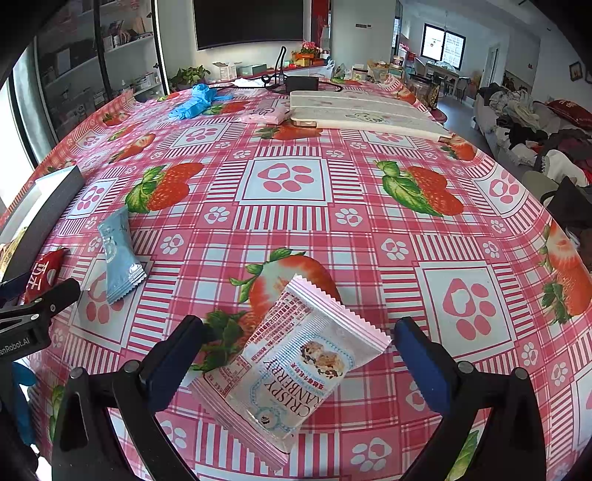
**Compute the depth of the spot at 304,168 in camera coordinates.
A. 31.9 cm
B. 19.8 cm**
B

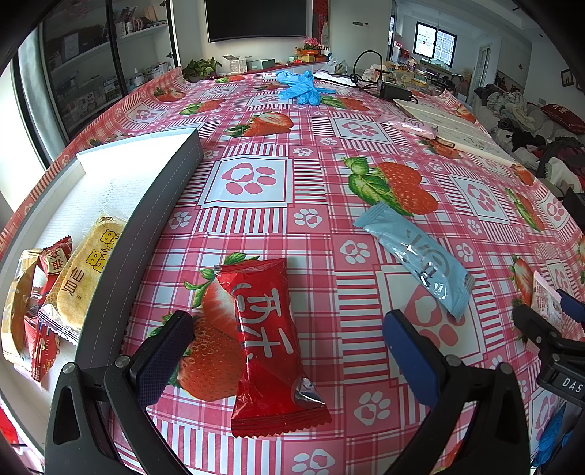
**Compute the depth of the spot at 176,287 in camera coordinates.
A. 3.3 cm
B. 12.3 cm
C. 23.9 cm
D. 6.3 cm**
B

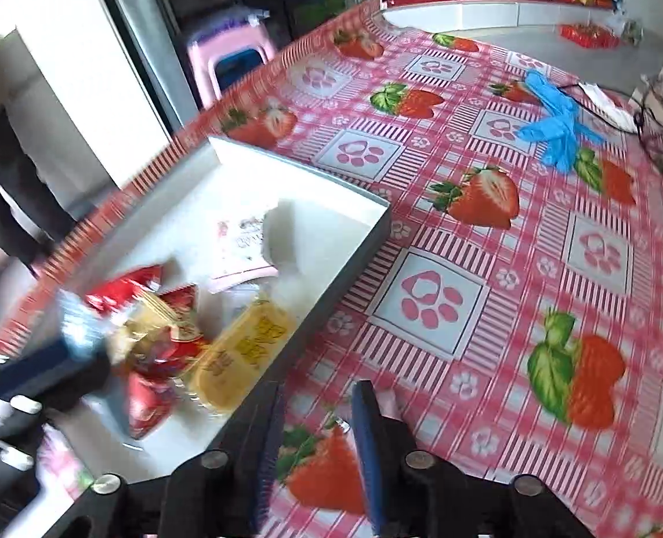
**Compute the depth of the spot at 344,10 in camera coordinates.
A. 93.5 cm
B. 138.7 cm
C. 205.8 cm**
B

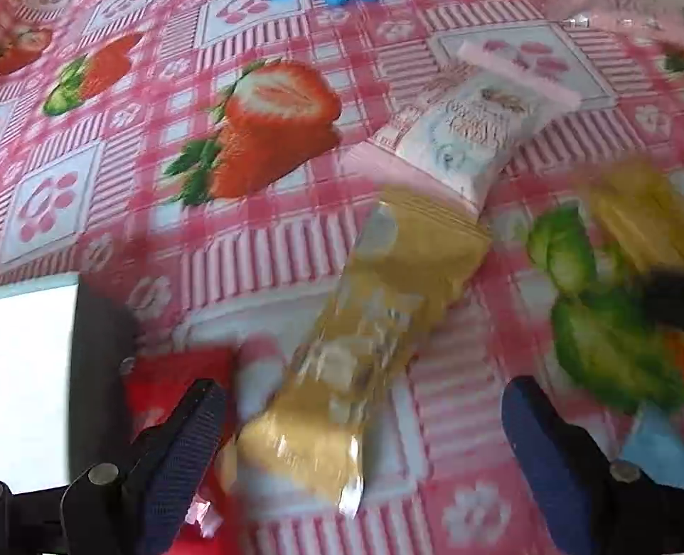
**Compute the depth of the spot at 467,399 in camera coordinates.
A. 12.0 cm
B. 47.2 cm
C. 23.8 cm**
A

